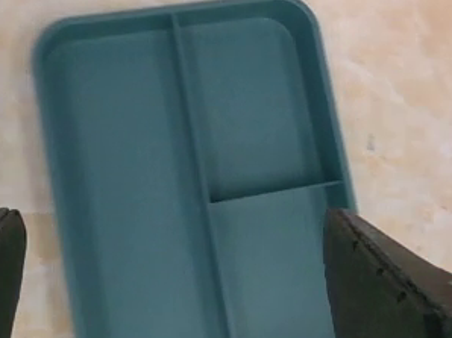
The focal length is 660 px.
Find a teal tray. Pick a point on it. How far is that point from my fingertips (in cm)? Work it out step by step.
Where the fingertips would meet: at (171, 227), depth ~ 14.9 cm
Teal tray: at (185, 219), depth ~ 36.1 cm
Ahead = object depth - fingertip depth = 36.1 - 14.9 = 21.2 cm
Right of the fingertips ~ 0.8 cm
Down from the fingertips ~ 2.3 cm
Distance = sqrt(ahead**2 + right**2 + down**2) = sqrt(21.2**2 + 0.8**2 + 2.3**2) = 21.3 cm
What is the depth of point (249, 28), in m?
0.38
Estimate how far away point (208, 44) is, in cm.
37.7
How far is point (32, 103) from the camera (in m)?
0.36
